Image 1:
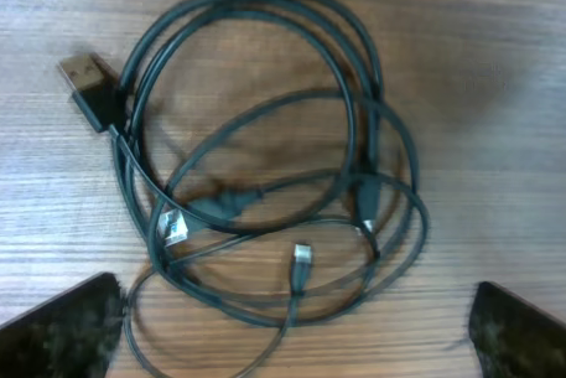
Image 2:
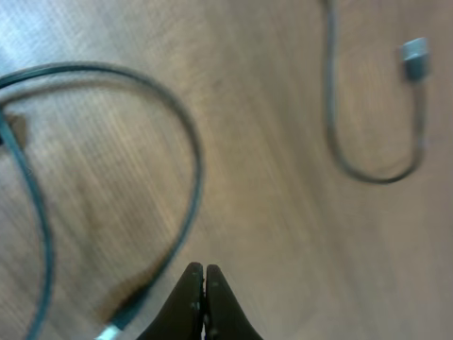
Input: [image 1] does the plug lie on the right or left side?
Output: left
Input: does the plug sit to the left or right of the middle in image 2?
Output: right
